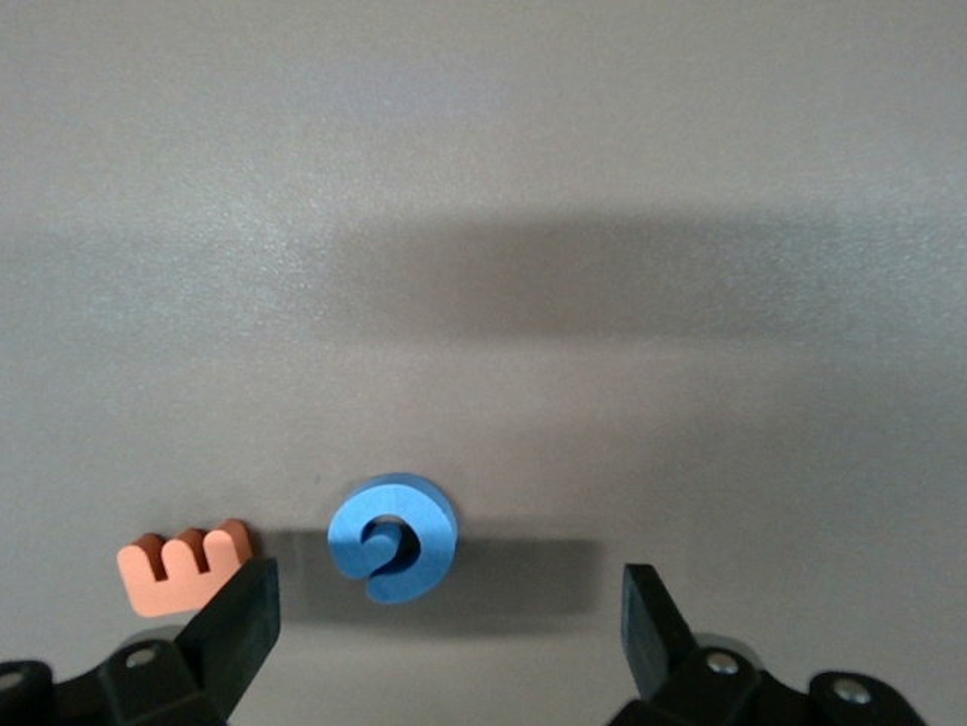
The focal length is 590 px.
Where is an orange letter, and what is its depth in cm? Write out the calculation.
Location: (185, 564)
Edges: (123, 581), (250, 558)
Size in the image = √((250 − 123)² + (581 − 558)²) = 129 px
Physical size ≈ 3.3 cm
Depth = focal length × physical size / size in the image = 590 × 3.3 / 129 = 15.1 cm
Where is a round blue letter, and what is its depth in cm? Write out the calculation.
Location: (395, 539)
Edges: (353, 580), (441, 491)
Size in the image = √((441 − 353)² + (580 − 491)²) = 125 px
Physical size ≈ 3.3 cm
Depth = focal length × physical size / size in the image = 590 × 3.3 / 125 = 15.6 cm
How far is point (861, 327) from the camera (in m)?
0.147
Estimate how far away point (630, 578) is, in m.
0.139
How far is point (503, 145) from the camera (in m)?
0.140
